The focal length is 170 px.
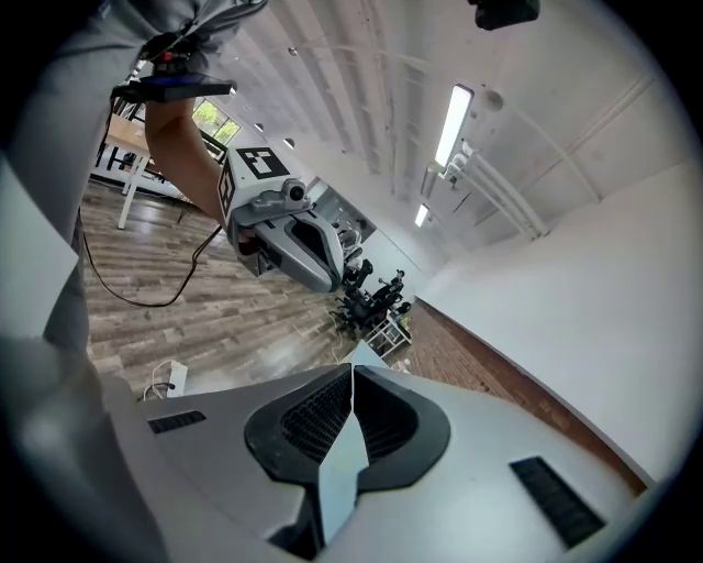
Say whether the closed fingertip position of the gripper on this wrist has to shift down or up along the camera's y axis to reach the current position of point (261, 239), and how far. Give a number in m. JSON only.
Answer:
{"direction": "up", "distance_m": 0.100}

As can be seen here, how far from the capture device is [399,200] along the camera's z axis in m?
4.93

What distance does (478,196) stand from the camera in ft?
6.84

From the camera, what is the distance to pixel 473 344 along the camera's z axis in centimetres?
128.8

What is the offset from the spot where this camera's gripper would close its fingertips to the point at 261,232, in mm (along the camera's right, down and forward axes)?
(-86, -105, 46)

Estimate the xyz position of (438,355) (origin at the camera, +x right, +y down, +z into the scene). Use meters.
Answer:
(0.949, 0.802, 1.634)

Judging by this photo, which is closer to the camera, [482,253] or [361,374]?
[361,374]

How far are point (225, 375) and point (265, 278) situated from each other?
1.49 metres

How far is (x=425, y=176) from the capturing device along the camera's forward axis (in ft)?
7.48

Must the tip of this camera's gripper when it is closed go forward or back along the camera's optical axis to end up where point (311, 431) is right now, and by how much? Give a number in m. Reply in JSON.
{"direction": "back", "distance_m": 0.038}

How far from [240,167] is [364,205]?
5637 mm

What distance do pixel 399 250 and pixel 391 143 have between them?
9.784 feet

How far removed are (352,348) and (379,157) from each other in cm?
494.0

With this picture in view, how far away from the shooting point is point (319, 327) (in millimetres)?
2329

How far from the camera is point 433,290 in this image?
3.58 metres

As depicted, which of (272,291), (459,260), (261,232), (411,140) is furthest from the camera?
(459,260)

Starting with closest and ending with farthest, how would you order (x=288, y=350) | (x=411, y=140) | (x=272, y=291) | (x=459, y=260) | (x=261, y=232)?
(x=261, y=232), (x=288, y=350), (x=272, y=291), (x=411, y=140), (x=459, y=260)

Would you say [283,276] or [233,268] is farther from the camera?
[283,276]

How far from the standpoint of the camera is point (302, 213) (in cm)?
19.6

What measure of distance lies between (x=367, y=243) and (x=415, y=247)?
154.4cm

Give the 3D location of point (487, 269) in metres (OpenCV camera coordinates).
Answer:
(1.880, -0.188, 1.954)

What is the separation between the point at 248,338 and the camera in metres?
1.29

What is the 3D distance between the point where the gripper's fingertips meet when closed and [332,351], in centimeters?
219.6

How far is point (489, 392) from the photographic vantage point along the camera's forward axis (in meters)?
0.76

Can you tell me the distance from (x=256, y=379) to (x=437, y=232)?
16.119 ft

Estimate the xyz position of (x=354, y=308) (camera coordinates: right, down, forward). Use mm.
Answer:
(19, 418, 2724)

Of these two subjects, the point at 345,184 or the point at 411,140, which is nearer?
the point at 411,140
